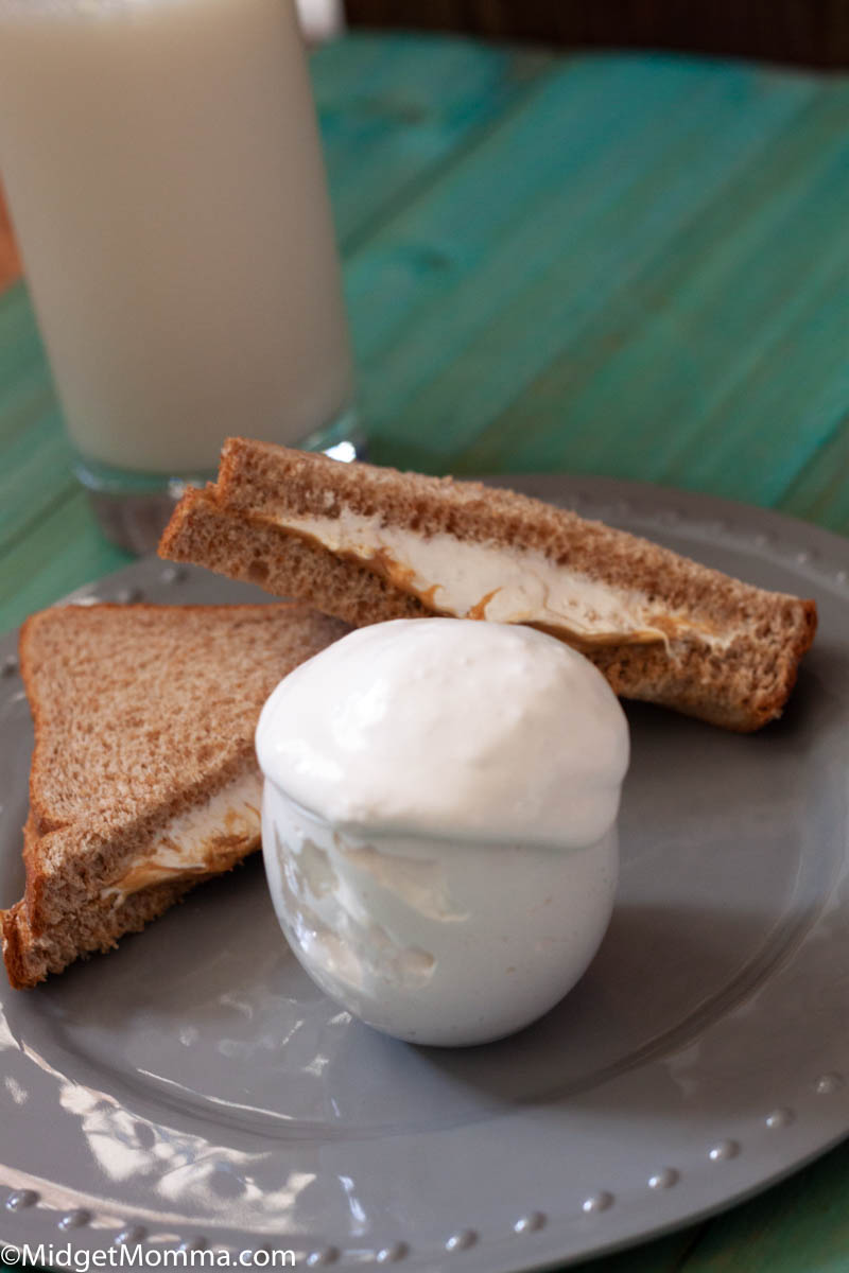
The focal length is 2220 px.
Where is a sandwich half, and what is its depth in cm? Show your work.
Pixel: (496, 575)
Opposite edges: (190, 489), (801, 657)
Size in the image = sqrt((801 - 190)^2 + (657 - 489)^2) = 634 px
Real size ≈ 13.5 cm
Depth = focal length * real size / size in the image = 2220 * 13.5 / 634 = 47.3 cm
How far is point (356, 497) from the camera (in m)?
0.472
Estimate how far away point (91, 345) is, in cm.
51.8
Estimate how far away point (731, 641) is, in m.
0.472
